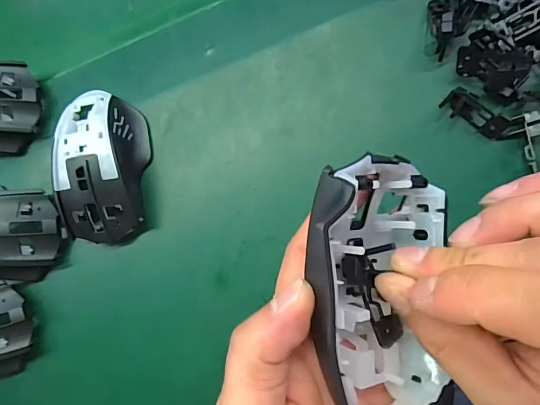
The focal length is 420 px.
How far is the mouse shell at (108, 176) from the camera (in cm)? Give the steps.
Endpoints: (108, 92), (90, 241)
True size ≈ 11.3 cm
Apparent size = √((108 - 90)² + (241 - 92)²) = 150 px
Depth = focal length × true size / apparent size = 420 × 11.3 / 150 = 31.6 cm
